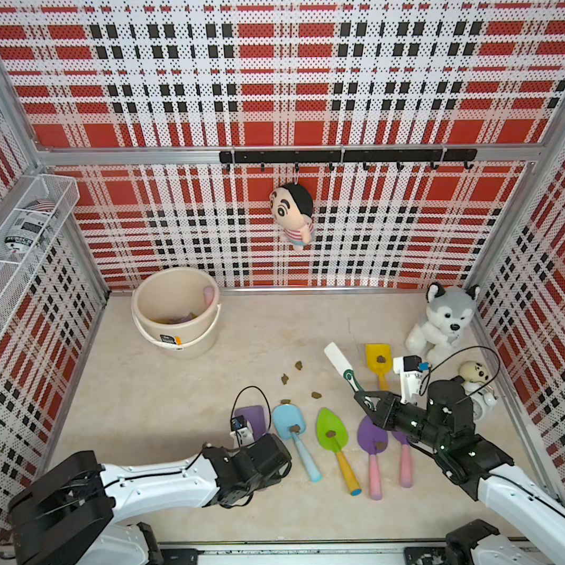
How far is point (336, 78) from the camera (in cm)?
80.6
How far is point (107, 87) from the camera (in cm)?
81.2
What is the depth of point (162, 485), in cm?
51.0
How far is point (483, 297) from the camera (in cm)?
121.2
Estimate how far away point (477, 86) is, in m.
0.821
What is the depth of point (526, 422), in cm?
99.0
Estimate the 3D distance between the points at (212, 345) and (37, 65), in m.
0.724
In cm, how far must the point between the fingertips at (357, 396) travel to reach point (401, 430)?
12.2
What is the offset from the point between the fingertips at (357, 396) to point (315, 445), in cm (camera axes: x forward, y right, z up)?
12.0, -7.4, -13.7
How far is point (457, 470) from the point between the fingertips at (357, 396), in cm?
24.7
